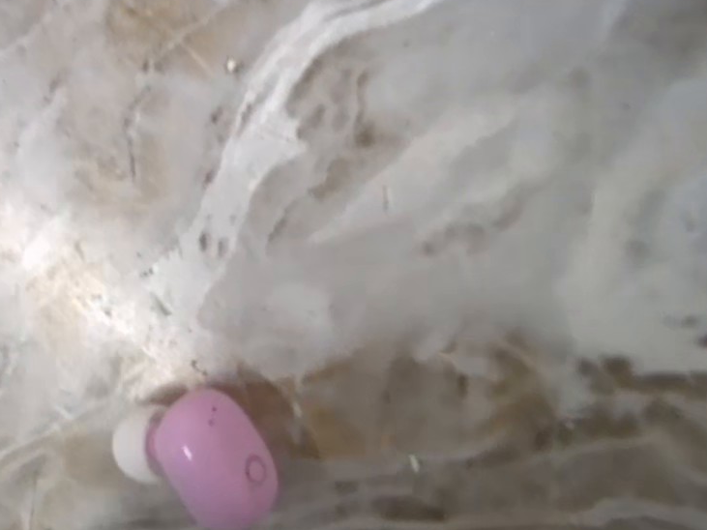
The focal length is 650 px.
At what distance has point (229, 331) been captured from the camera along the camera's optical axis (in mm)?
106

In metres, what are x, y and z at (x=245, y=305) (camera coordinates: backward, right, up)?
(-0.105, -0.018, -0.006)

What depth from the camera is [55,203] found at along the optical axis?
10.4 centimetres

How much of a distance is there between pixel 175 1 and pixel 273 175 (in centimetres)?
3.0

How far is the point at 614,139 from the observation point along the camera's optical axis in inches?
3.96

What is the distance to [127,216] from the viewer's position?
4.09 inches

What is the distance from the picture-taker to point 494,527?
109 mm

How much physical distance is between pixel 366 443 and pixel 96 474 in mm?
49

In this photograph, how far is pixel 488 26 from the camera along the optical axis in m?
0.10

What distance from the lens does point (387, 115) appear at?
0.10 meters

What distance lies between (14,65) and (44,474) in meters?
0.07

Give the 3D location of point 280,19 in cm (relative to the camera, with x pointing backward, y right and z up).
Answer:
(-9.9, -1.2, 3.5)

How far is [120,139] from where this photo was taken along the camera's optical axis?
102mm

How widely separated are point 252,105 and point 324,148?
0.042 feet

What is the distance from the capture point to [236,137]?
0.10 meters

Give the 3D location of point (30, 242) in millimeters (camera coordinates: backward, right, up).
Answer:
(-105, -57, 4)

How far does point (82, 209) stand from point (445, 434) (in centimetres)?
6.8

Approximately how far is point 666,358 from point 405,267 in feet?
0.12
